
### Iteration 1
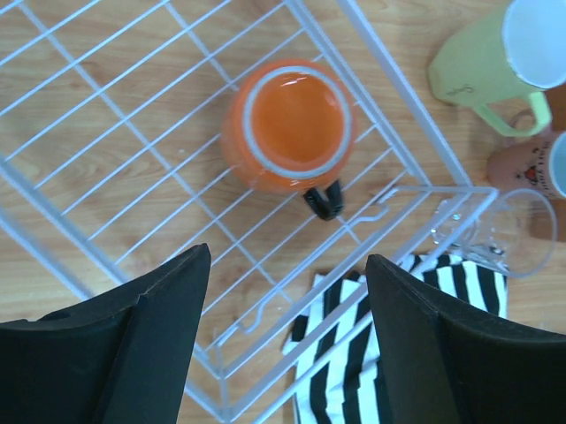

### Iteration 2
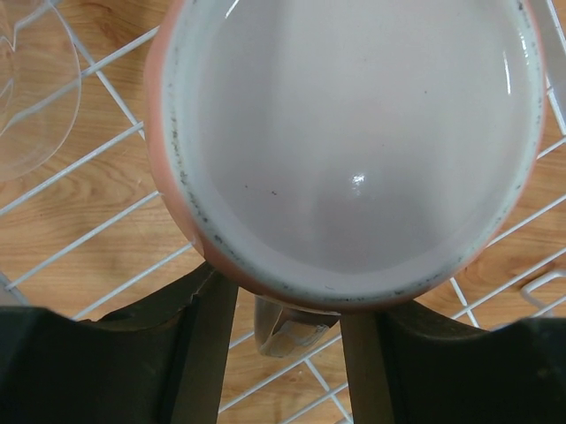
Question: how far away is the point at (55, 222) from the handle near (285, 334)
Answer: 14.4cm.

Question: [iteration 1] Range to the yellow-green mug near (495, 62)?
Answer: 28.5cm.

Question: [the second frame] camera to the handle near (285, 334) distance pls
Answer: 12.5cm.

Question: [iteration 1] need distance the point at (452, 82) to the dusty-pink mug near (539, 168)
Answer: 12.0cm.

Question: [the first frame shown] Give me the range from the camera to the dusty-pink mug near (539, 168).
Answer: 33.4cm.

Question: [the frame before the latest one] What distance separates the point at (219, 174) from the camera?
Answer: 33.3cm.

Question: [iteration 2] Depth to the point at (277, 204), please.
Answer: 7.6cm.

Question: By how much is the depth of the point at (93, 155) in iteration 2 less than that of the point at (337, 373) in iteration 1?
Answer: 18.8cm.

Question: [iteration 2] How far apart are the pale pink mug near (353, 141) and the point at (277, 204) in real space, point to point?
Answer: 2.2cm.

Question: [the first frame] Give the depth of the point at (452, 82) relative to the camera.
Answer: 34.0cm.

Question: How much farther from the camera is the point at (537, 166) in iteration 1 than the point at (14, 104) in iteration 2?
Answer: 16.6cm.

